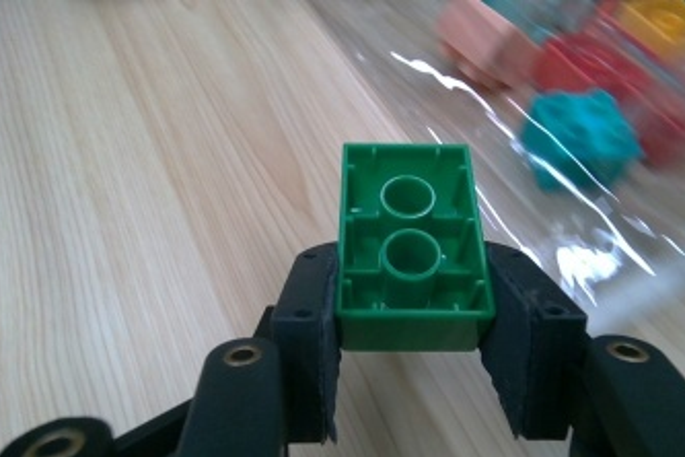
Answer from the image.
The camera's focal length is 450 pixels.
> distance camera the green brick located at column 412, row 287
8.4 centimetres from the camera.
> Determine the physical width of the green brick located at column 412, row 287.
It measures about 2.8 centimetres.
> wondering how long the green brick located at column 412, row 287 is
around 4.3 centimetres
